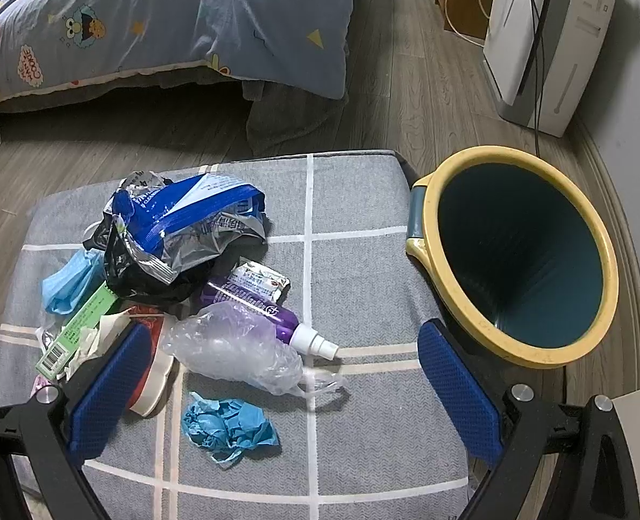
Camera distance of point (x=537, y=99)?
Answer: It's 68.7 centimeters away.
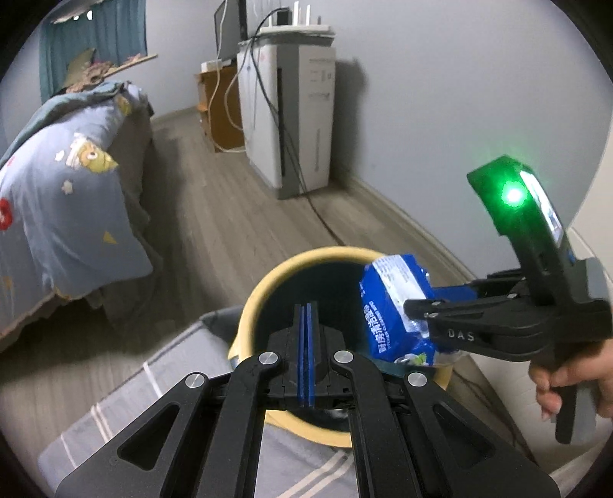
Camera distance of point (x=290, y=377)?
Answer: It's 7.2 centimeters away.
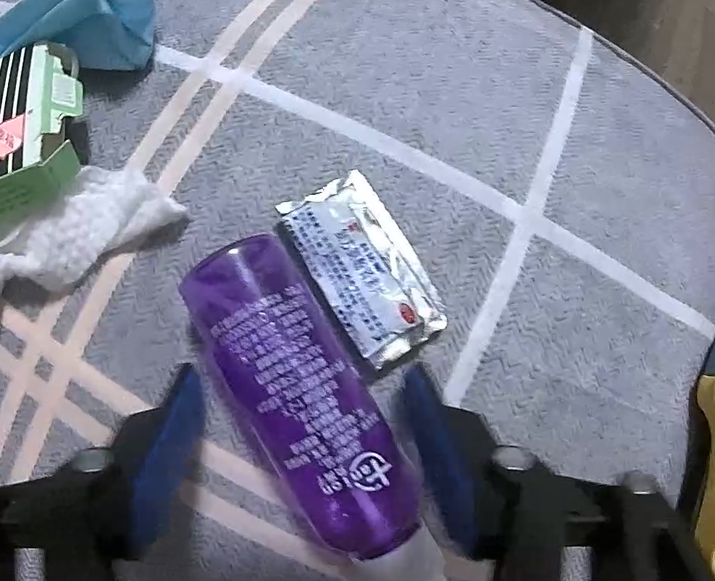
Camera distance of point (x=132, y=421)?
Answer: It's 8.9 centimeters away.
